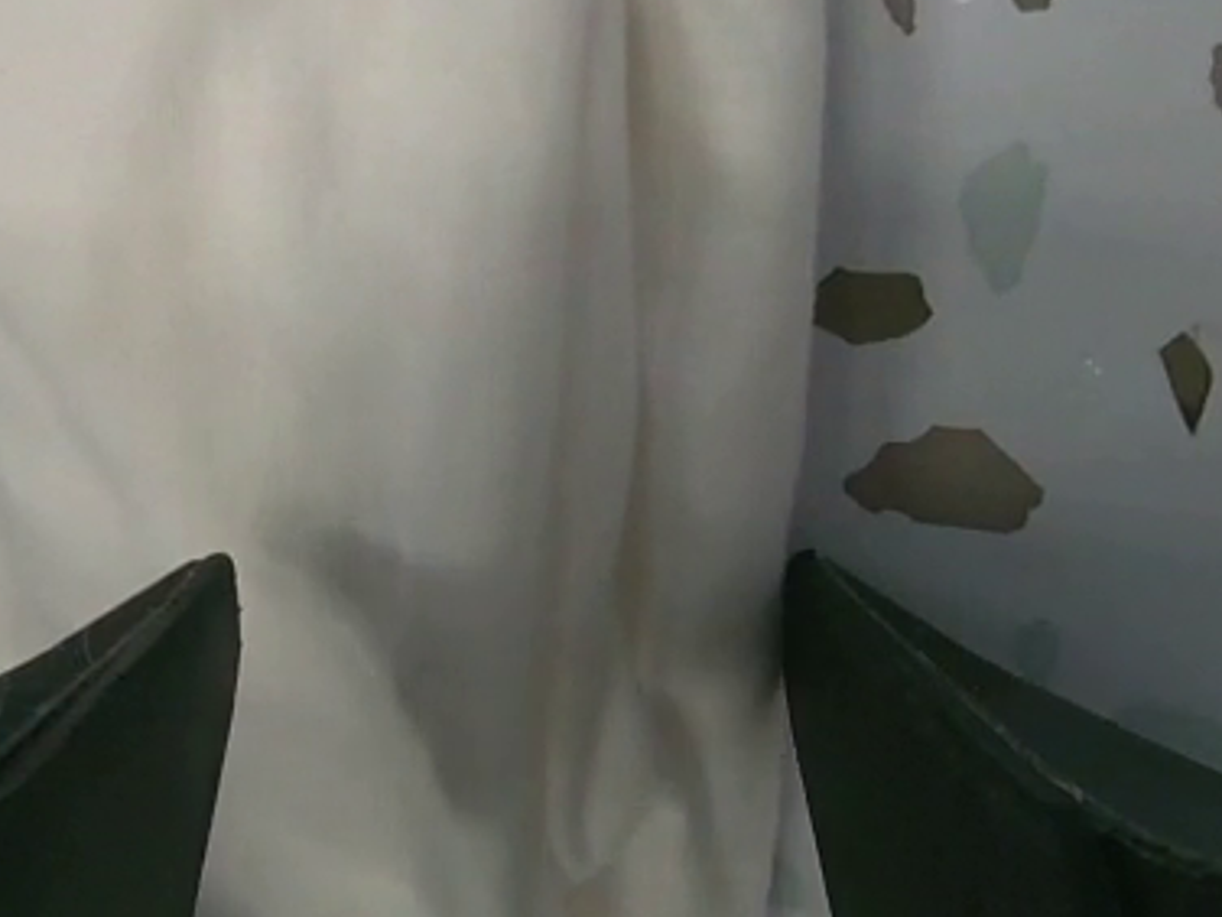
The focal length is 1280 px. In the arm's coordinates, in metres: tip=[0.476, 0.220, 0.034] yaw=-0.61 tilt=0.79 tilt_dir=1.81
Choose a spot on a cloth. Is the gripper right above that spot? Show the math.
Cloth: pixel (238, 76)
Going straight down, the gripper lands at: (508, 590)
Error right in the image ≈ -0.033 m
Error up in the image ≈ 0.056 m
Image right, in the arm's axes = (cos(yaw), sin(yaw)) = (cos(-0.61), sin(-0.61)) = (0.820, -0.573)
Image up, in the arm's axes = (-sin(yaw), cos(yaw)) = (0.573, 0.820)
Move = error right * image right + error up * image up = -0.033 * (0.820, -0.573) + 0.056 * (0.573, 0.820) = (0.005, 0.065) m
New position = tip + move = (0.476, 0.220) + (0.005, 0.065) = (0.481, 0.285) m
Distance to move = sqrt(0.005^2 + 0.065^2) = 0.065 m
Lined up (within 0.02 m)? 0.065 >= 0.02, so no
